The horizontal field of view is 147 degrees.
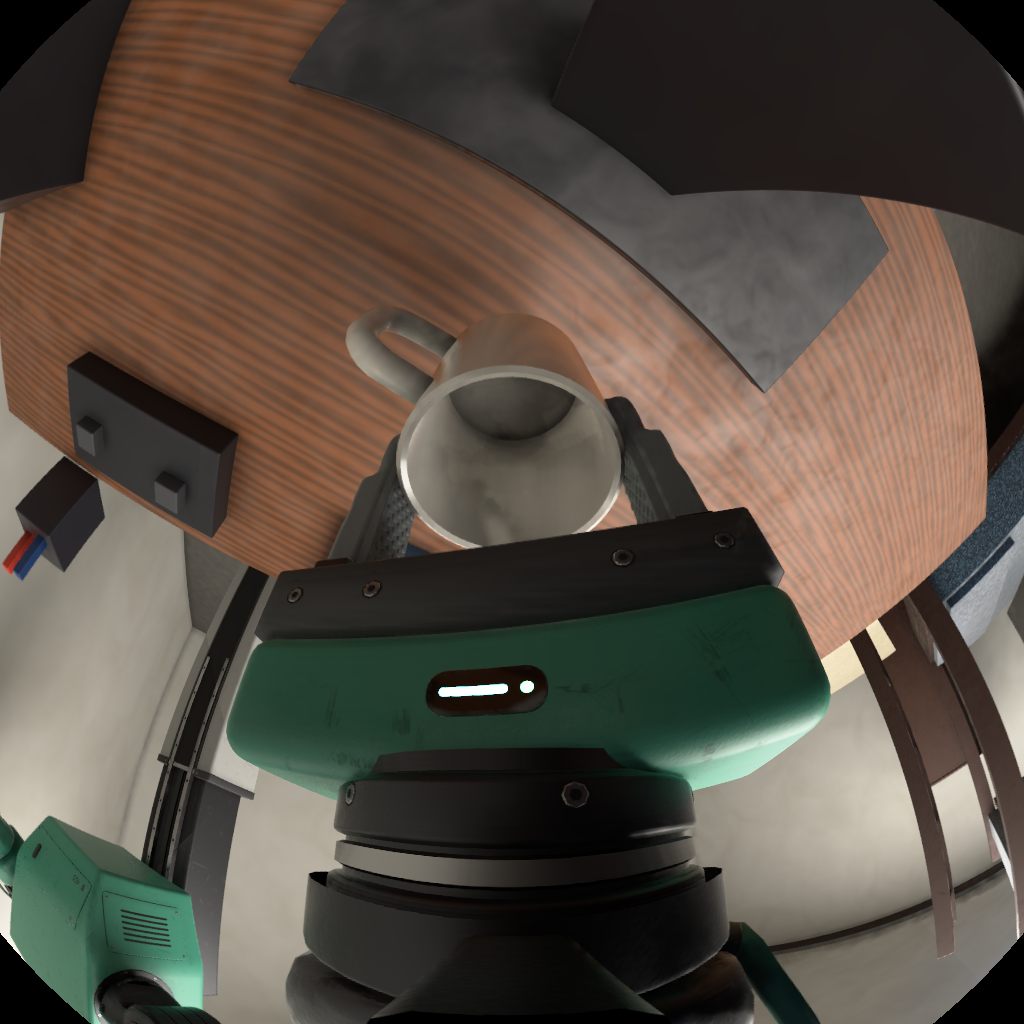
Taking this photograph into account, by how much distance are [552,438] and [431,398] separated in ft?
0.325

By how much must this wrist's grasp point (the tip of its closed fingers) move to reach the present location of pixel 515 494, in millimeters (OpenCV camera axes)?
(2, 24, 16)

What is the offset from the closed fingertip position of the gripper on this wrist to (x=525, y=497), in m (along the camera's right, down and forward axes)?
(0.006, 0.026, 0.013)

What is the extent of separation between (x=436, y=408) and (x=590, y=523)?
0.274 ft

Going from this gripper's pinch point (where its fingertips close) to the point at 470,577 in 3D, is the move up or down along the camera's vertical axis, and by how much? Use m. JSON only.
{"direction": "down", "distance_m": 0.044}

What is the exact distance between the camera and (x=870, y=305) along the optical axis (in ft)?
0.696

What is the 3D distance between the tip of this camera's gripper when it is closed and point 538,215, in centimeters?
16.0

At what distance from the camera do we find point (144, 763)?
120.6 centimetres

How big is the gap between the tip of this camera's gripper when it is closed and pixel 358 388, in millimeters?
175

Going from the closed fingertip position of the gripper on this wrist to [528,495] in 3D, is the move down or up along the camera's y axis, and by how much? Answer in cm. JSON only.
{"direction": "down", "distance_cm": 2.5}

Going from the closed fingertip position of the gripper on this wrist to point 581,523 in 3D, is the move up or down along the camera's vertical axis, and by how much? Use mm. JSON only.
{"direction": "down", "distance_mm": 36}

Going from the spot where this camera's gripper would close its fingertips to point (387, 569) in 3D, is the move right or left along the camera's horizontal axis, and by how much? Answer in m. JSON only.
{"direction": "left", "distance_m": 0.026}

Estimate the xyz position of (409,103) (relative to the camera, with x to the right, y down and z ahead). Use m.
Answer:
(-0.058, -0.229, 0.134)

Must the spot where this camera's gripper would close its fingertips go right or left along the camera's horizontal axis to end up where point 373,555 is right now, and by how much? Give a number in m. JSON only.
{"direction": "left", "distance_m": 0.039}

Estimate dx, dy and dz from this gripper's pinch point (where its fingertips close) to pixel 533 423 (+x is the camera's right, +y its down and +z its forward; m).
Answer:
(0.012, -0.014, 0.043)

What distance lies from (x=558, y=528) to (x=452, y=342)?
3.60 inches

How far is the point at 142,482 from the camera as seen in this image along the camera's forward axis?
0.926 ft

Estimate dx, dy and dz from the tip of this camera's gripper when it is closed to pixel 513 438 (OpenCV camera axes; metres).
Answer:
(0.001, -0.007, 0.049)

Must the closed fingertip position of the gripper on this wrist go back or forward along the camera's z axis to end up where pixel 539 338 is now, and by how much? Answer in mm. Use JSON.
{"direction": "back", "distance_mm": 27}

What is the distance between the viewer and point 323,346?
254mm
